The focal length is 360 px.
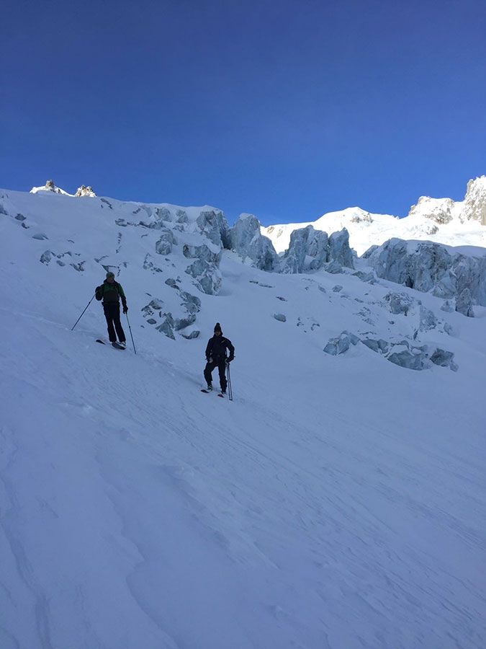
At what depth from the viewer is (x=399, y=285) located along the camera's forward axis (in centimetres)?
5825

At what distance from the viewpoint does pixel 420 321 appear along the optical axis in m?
36.8

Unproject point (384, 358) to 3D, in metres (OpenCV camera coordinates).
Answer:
(8.69, 2.10, 21.92)

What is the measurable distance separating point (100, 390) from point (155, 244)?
79.2 ft

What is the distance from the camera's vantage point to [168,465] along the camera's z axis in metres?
4.04

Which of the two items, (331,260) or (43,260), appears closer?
(43,260)

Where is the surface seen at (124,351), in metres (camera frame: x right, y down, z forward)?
(-3.46, 0.79, 10.42)

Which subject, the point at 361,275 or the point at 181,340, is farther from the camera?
the point at 361,275

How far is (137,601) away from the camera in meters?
2.10

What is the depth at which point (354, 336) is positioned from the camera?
22.7m

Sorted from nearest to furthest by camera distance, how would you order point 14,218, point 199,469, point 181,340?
1. point 199,469
2. point 181,340
3. point 14,218

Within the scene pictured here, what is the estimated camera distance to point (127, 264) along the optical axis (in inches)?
971

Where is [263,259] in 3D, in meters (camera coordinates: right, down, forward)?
(3.41, -10.65, 58.44)

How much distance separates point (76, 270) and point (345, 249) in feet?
178

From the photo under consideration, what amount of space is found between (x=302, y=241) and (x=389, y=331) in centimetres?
3562

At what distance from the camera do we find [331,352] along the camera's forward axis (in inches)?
854

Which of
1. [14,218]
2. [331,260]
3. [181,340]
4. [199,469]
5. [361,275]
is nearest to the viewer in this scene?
[199,469]

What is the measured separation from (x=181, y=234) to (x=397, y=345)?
67.1ft

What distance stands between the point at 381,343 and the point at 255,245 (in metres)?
37.8

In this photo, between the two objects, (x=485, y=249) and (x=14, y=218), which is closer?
(x=14, y=218)

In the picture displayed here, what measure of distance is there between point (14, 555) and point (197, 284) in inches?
983

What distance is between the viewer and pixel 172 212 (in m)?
55.8

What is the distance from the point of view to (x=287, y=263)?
60781mm
